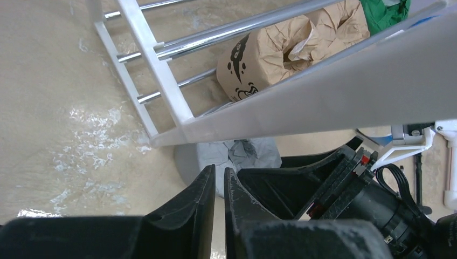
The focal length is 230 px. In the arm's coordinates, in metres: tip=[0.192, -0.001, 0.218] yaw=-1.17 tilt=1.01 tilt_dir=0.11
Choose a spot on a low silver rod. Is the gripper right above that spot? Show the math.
Low silver rod: pixel (148, 97)
Where the gripper would land: (163, 160)
Gap right in the image: about -0.027 m
Gap up in the image: about 0.085 m
Image right, in the arm's axes = (cos(yaw), sin(yaw)) = (cos(-1.17), sin(-1.17)) = (0.390, -0.921)
Image up, in the arm's axes = (-sin(yaw), cos(yaw)) = (0.921, 0.390)
Move = gap right * image right + gap up * image up = -0.027 * (0.390, -0.921) + 0.085 * (0.921, 0.390) = (0.068, 0.058) m
Target = tip + move = (0.192, -0.001) + (0.068, 0.058) = (0.260, 0.057) m
Distance to move = sqrt(0.068^2 + 0.058^2) = 0.089 m
Lined up (within 0.02 m)? 0.089 >= 0.02, so no
